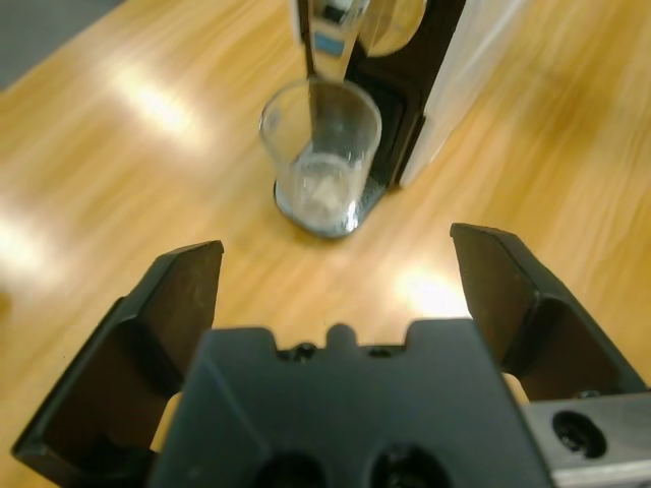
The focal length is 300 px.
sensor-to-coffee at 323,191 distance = 8.1 in
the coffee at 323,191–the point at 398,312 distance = 4.8 in
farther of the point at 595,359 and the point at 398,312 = the point at 398,312
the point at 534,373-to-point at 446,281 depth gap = 7.2 in
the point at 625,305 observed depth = 10.5 in
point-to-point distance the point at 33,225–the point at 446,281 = 14.7 in
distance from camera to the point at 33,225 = 10.5 in
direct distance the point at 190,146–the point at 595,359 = 13.1 in
